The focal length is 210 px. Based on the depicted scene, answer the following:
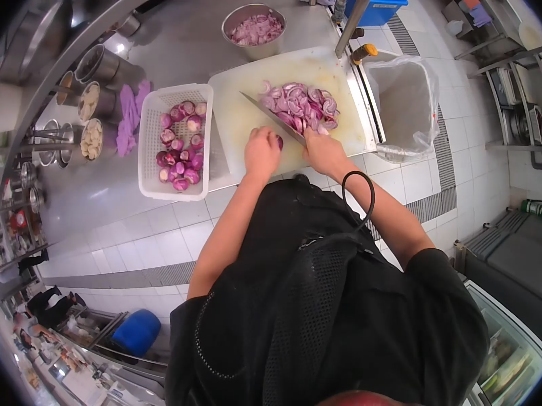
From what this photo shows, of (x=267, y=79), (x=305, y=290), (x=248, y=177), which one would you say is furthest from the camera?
(x=267, y=79)

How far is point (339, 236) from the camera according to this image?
0.223 metres

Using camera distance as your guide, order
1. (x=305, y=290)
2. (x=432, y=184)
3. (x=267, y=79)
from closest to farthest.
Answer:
(x=305, y=290) → (x=267, y=79) → (x=432, y=184)

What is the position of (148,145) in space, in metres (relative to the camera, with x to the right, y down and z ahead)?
(-0.368, -0.172, 0.531)

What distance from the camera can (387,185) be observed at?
1.329 metres

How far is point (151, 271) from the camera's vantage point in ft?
5.438

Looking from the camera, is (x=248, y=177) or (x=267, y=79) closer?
(x=248, y=177)

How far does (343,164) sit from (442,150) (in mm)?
1482

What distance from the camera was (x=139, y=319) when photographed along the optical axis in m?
1.466

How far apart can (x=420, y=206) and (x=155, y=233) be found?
7.123 ft

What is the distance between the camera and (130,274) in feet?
5.422

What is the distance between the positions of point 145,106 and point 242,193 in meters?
0.403

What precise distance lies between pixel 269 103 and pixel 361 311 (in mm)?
509

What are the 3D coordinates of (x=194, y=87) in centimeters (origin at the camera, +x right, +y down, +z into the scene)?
(-20.5, -30.4, 46.5)

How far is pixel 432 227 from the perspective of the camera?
1.342 meters

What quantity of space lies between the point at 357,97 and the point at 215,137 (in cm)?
43.5

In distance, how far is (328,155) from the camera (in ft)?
1.355

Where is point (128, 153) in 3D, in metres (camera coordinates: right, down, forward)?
(-0.508, -0.173, 0.597)

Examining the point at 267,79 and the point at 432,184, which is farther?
the point at 432,184

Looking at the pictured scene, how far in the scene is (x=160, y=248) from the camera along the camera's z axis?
1605 mm

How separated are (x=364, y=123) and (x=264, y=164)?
332 mm

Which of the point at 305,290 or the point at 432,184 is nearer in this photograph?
the point at 305,290

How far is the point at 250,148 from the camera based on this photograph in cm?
45.9
